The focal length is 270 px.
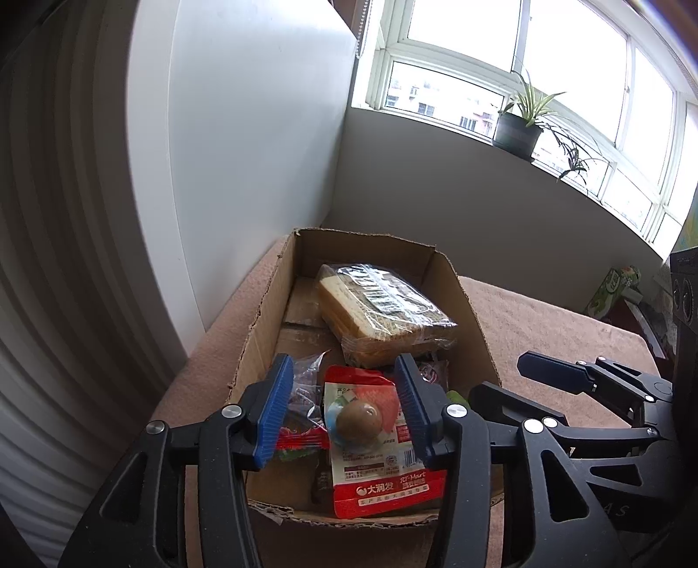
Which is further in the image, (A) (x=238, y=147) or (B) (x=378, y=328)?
(A) (x=238, y=147)

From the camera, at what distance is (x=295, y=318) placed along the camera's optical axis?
253mm

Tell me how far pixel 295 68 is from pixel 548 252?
895mm

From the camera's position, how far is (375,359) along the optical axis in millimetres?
187

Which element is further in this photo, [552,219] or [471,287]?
[552,219]

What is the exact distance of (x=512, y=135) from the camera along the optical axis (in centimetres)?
55.4

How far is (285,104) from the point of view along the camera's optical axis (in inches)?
10.89

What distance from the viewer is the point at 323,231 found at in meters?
0.28

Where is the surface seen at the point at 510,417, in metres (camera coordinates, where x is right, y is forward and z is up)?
(0.074, 0.093, -0.056)

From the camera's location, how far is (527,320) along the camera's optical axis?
31.4cm

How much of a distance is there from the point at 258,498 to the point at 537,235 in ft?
3.06

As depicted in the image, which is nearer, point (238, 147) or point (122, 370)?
point (238, 147)

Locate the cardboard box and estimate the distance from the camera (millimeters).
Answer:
(452,291), 248 millimeters

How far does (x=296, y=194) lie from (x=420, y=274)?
26.5 cm

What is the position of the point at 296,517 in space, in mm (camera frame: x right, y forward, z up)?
(-21, 86, -100)

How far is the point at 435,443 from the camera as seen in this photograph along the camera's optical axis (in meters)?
0.07

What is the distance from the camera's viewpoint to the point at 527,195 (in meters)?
0.63

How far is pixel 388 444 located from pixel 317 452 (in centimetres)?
4.8
